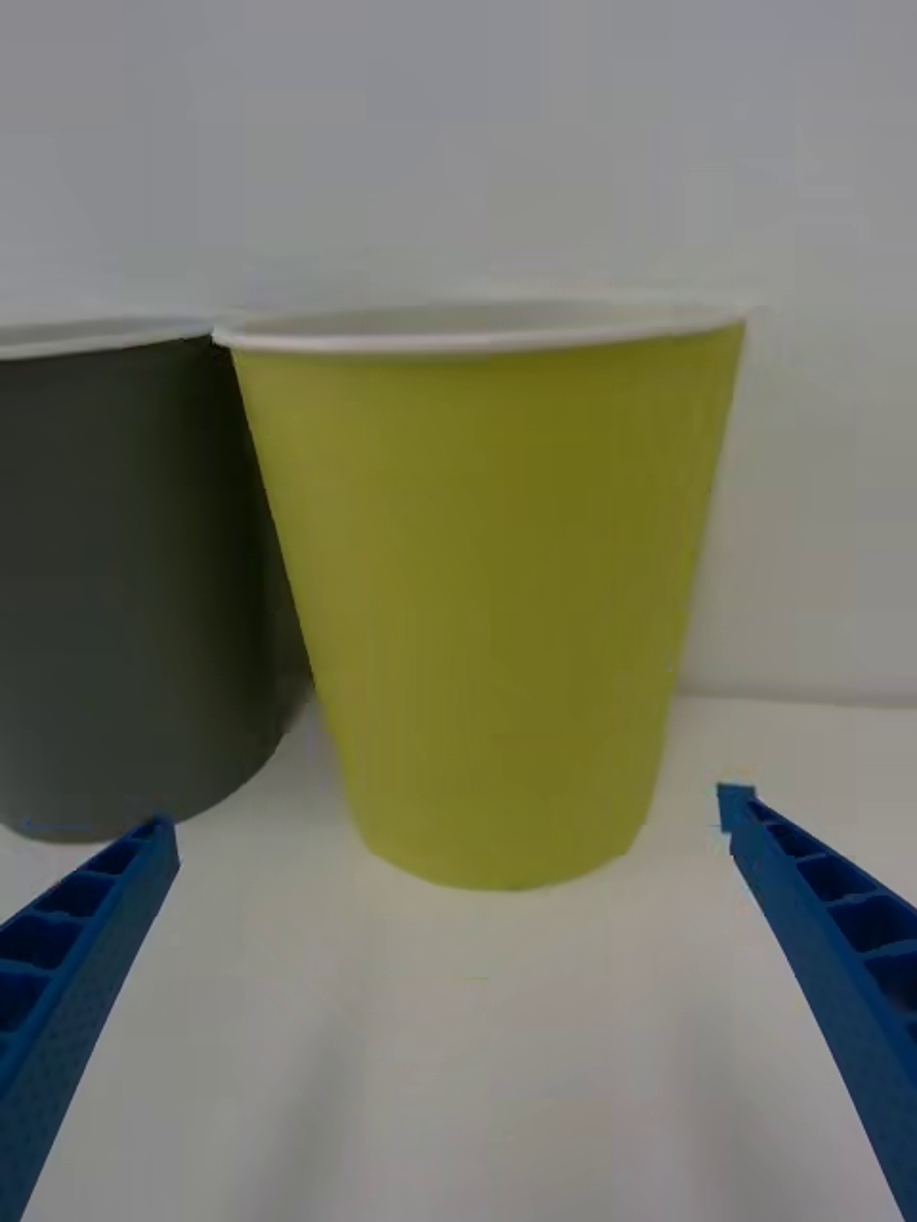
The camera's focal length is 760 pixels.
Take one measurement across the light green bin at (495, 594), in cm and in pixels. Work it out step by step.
Actual span ≈ 28.4 cm
Edges: (478, 305), (522, 888)
Span in pixels = √((522 - 478)² + (888 - 305)²) = 585 px
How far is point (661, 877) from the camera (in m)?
0.323
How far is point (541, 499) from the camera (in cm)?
23.2
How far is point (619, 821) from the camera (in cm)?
32.8
